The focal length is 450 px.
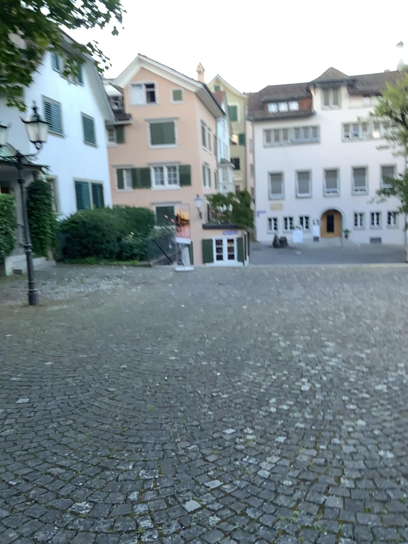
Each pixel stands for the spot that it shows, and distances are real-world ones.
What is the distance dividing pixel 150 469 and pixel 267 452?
71 centimetres

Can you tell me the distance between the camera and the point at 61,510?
7.41ft

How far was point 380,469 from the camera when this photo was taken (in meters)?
2.56

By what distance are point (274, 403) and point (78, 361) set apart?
2.30 m

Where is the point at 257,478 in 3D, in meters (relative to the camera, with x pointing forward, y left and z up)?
(2.48, -0.29, -1.15)

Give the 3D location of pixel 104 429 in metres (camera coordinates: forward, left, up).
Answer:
(3.20, 0.70, -1.15)

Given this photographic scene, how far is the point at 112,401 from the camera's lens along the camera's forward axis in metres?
3.72

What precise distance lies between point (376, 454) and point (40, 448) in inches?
82.4

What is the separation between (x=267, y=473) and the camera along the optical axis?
8.25 ft

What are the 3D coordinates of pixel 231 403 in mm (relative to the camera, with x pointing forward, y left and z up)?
(3592, -225, -1087)

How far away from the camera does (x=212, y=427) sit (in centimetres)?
318

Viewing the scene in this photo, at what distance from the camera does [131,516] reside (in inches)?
86.6

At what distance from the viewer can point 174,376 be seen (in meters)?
4.34

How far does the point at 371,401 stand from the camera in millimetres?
3580

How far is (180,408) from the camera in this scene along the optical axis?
354cm
